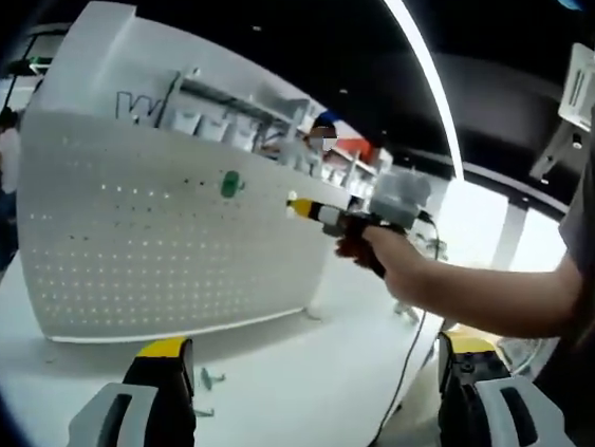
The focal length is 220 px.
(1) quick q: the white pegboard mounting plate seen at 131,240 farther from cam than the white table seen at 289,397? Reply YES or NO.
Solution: NO.
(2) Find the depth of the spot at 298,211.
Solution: 33.6 cm.
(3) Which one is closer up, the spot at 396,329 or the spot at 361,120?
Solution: The spot at 396,329.
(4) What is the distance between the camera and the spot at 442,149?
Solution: 385.3 cm.
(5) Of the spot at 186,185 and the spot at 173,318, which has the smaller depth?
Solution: The spot at 186,185.
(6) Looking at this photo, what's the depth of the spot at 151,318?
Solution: 32.3 cm.
